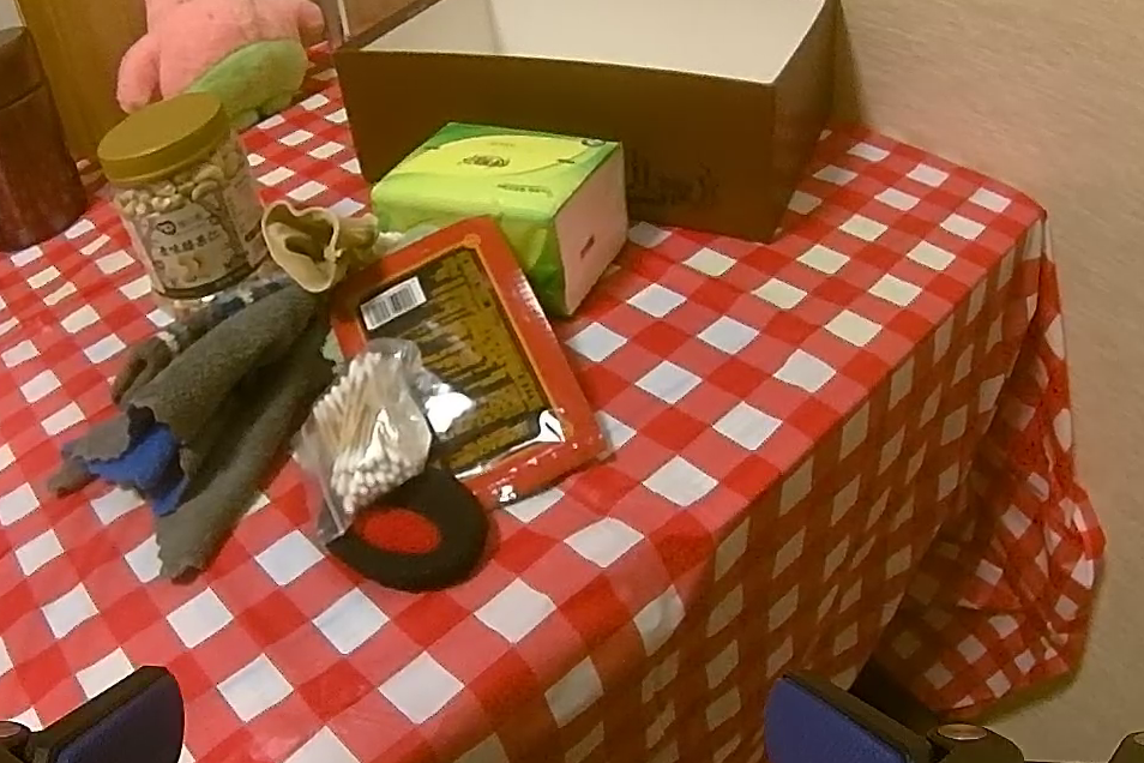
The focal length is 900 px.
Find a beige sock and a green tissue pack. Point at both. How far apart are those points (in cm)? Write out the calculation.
Beige sock: pixel (303, 247), depth ≈ 49.7 cm
Green tissue pack: pixel (499, 179), depth ≈ 51.2 cm
Offset in the image plane ≈ 12.0 cm
Depth offset = 51.2 - 49.7 = 1.5 cm
Straight-line distance = √(offset in the image plane² + depth offset²) = √(12.0² + 1.5²) = 12.1 cm
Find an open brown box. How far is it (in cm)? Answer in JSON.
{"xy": [583, 89], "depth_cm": 55.6}
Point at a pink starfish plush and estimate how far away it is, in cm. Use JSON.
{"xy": [208, 23], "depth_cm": 76.5}
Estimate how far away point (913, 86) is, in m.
0.62
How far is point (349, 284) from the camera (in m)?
0.51
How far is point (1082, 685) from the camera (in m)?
0.76
